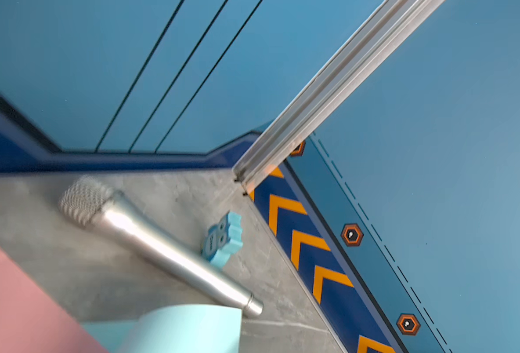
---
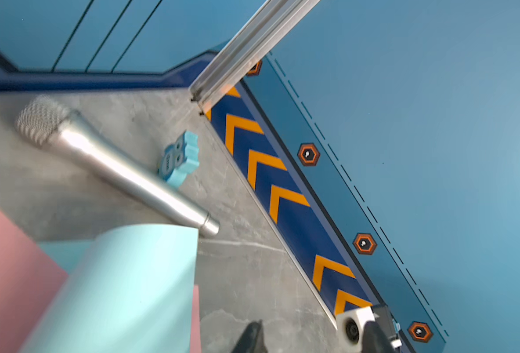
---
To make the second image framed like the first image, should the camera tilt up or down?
up
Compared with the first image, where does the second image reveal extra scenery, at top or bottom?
bottom
